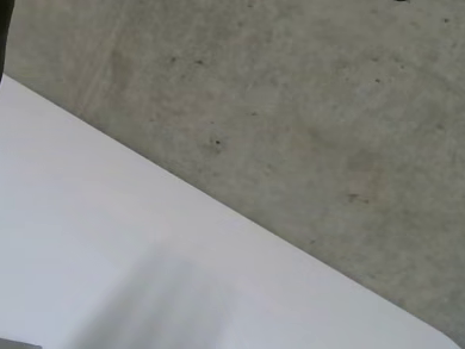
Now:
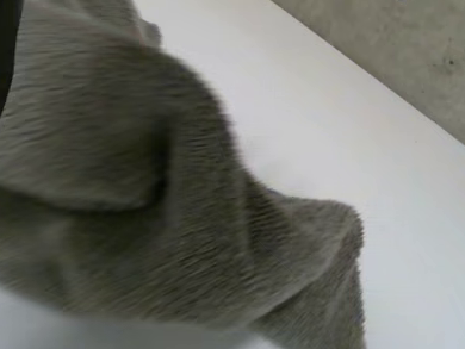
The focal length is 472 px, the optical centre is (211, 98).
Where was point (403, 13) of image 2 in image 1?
[170, 102]
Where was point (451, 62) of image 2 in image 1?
[217, 142]
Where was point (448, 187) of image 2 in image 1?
[223, 265]
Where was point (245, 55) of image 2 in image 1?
[10, 169]
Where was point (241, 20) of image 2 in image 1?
[10, 129]
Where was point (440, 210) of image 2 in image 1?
[213, 292]
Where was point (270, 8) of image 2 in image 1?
[46, 110]
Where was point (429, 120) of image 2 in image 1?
[209, 198]
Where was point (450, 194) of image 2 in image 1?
[224, 272]
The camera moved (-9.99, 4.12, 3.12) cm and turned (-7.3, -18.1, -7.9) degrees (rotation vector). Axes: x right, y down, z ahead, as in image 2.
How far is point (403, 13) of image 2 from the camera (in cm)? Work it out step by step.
In image 1: (170, 102)
Lens distortion: small
With the camera's turn undone = (170, 102) rotated by (7.3, 18.1, 7.9) degrees = (325, 45)
Shift in x = 325 - 403 = -78 px
Pixels from centre = 325 - 211 = 114 px
Depth = (focal length · move right - pixels from centre · move ahead) / shift = (472 · (-9.99) - 114 · 3.12) / (-78) = (-4715.28 - 355.68) / (-78) = -5070.96 / (-78) = 65.0 cm
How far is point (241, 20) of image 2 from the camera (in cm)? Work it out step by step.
In image 1: (10, 129)
Lens distortion: small
With the camera's turn undone = (10, 129) rotated by (7.3, 18.1, 7.9) degrees = (171, 52)
Shift in x = 171 - 241 = -70 px
Pixels from centre = 171 - 211 = -40 px
Depth = (focal length · move right - pixels from centre · move ahead) / shift = (472 · (-9.99) - (-40) · 3.12) / (-70) = (-4715.28 - (-124.8)) / (-70) = -4590.48 / (-70) = 65.6 cm
